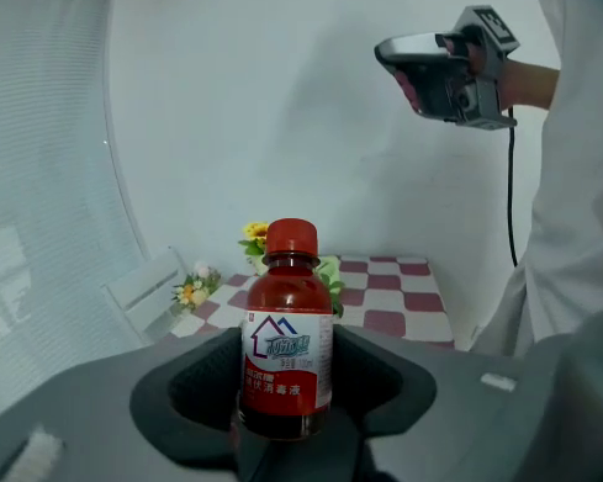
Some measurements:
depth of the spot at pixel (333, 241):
0.645 meters
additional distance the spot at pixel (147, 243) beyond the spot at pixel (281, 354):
0.592 meters
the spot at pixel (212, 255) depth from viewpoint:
0.903 meters
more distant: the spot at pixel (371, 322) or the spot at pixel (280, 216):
The spot at pixel (280, 216)
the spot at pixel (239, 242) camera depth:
0.572 meters
